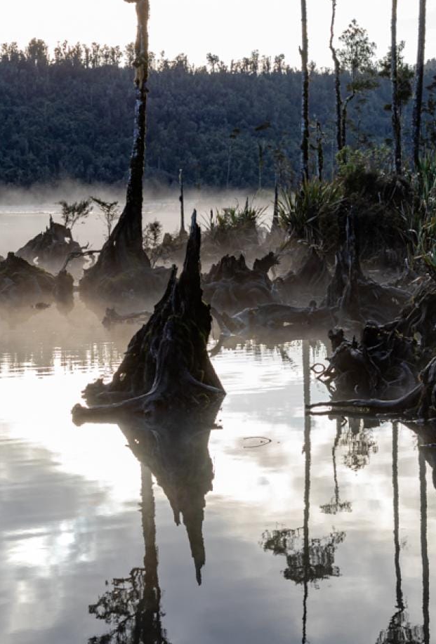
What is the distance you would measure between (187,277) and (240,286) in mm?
11536

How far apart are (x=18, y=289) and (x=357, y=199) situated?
942 cm

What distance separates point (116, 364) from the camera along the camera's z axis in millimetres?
16179

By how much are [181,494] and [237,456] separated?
1468 mm

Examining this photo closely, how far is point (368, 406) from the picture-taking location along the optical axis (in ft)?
38.1

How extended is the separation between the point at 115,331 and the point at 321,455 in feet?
38.1

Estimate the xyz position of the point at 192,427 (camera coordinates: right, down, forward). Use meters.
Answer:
(-0.27, 1.14, 11.22)

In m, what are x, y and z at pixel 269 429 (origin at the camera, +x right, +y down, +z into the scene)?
(0.55, 1.15, 11.12)

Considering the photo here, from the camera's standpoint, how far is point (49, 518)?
770 cm

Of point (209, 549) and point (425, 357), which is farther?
point (425, 357)

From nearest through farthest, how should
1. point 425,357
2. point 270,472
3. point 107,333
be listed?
point 270,472
point 425,357
point 107,333

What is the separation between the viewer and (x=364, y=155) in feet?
97.9

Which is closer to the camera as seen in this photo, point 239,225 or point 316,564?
point 316,564

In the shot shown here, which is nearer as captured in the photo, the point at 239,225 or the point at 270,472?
the point at 270,472

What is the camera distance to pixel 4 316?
24.9 m

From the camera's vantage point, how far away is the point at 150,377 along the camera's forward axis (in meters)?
12.1

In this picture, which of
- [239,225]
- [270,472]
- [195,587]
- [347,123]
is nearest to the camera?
[195,587]

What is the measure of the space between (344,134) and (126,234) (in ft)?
93.8

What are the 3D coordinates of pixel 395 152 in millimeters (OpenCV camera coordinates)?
(6493, -6212, 37868)

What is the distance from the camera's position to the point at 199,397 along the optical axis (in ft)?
39.6

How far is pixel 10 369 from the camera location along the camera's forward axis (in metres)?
15.9

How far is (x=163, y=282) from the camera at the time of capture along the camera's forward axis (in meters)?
27.9

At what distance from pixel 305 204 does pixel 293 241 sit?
150 centimetres
